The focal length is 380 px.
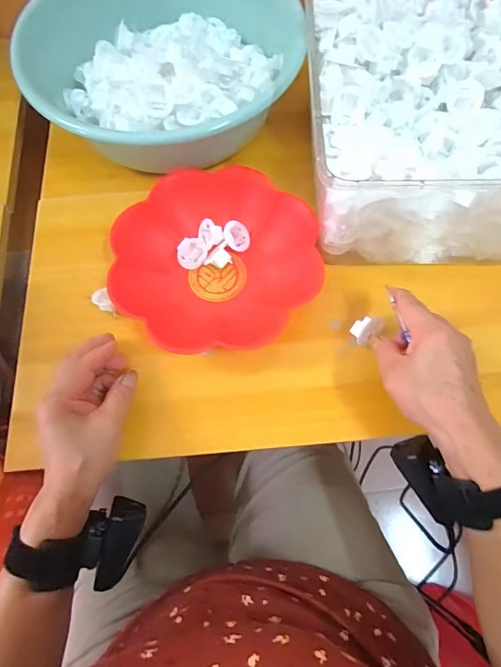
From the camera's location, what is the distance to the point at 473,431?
26.3 centimetres

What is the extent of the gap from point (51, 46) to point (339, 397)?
47.1 centimetres

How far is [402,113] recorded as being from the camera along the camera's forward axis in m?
0.392

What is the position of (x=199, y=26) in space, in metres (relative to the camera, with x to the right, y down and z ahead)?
(-0.062, -0.375, 0.466)

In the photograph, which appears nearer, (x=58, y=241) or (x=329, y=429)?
(x=329, y=429)

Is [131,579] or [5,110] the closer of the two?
[131,579]

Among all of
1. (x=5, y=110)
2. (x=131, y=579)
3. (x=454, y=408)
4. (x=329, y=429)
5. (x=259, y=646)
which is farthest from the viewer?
(x=5, y=110)

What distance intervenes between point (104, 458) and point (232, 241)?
24.0 cm

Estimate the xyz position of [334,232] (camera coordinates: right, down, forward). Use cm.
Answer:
(7.6, -9.2, 34.8)

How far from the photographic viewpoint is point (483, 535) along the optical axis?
0.881 ft

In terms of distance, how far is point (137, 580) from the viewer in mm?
389

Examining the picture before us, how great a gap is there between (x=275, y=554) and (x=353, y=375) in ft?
0.724

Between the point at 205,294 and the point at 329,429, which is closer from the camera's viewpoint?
the point at 329,429

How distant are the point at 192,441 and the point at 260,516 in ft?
0.514

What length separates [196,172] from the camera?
1.303ft

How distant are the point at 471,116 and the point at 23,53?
466 millimetres

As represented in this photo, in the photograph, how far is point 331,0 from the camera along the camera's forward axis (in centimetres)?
36.5

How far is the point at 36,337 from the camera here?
38.3 cm

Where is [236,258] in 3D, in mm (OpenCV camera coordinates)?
(-15, -80, 408)

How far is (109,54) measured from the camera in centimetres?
40.3

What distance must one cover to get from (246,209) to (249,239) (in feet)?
0.106

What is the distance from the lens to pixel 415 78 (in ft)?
1.257

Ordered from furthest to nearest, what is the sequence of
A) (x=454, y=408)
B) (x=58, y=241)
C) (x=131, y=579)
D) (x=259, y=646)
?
(x=58, y=241) → (x=131, y=579) → (x=454, y=408) → (x=259, y=646)
